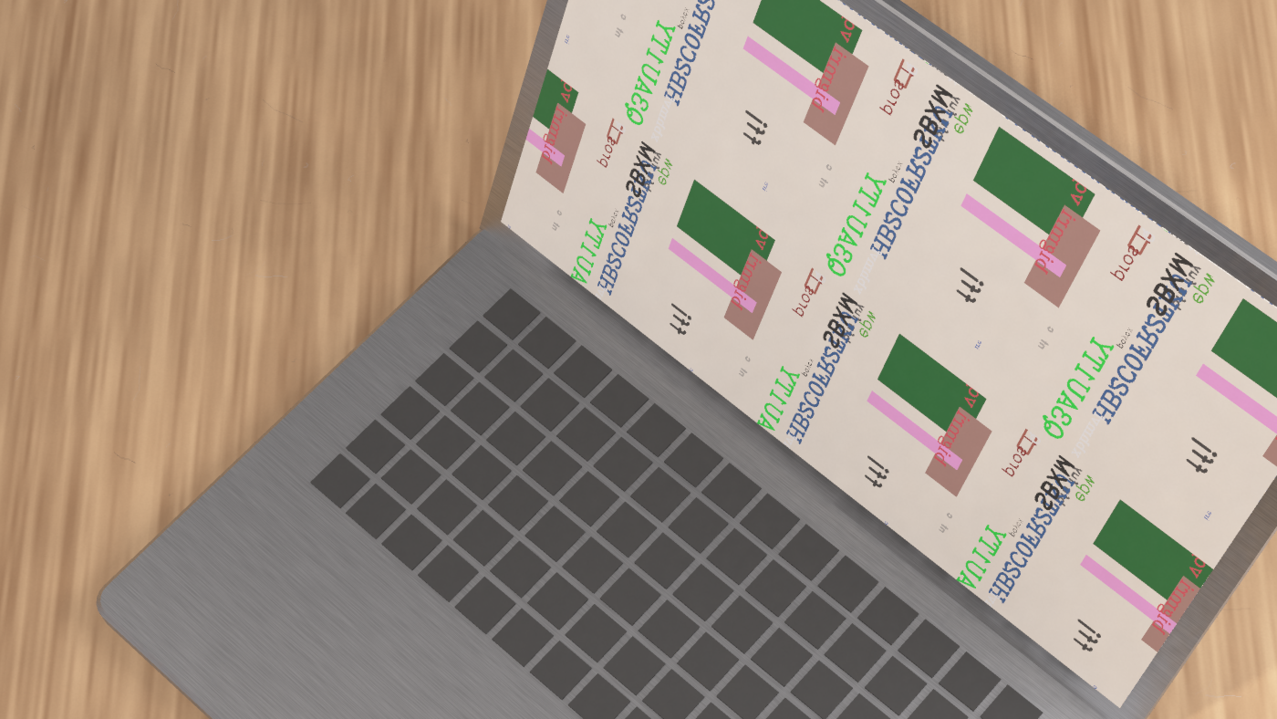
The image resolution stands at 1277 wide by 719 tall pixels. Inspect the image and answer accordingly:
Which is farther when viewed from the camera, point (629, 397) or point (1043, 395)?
point (629, 397)

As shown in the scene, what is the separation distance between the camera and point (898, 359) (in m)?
0.84

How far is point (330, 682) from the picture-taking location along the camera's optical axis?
2.827 ft

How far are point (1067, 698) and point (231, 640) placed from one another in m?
0.31

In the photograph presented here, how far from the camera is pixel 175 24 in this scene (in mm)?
1009

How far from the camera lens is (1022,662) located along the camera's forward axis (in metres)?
0.86

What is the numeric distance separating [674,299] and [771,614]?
124mm

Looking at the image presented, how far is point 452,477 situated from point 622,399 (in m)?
0.07

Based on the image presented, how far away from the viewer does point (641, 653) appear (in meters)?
0.86

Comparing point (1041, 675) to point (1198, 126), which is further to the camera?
point (1198, 126)

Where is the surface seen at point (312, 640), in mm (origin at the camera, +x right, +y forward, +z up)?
(-120, 869, -103)

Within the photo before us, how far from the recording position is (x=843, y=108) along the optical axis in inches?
31.65

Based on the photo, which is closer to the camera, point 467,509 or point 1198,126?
point 467,509

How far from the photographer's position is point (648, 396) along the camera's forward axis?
2.988 ft

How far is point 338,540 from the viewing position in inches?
34.91

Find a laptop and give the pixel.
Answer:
(755, 411)

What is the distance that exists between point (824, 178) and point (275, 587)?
25.4 centimetres

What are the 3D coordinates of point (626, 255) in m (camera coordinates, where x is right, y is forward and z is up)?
(-0.005, 0.901, 0.039)
